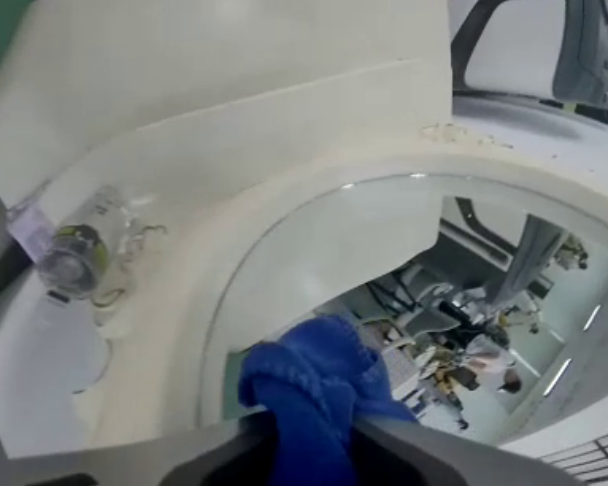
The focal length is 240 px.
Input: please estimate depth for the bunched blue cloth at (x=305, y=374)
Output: 8.6 cm
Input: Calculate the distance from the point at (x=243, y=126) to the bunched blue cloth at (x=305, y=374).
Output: 35.0 cm
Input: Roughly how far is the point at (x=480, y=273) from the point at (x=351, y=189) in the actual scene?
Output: 84.7 cm
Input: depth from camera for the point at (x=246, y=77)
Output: 32.2 cm
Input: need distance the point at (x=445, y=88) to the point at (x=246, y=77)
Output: 47.4 cm
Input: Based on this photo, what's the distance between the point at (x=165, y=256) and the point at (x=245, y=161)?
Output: 19.3 cm
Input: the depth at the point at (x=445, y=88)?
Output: 50.2 cm
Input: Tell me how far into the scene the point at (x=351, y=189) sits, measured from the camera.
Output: 32.7 cm
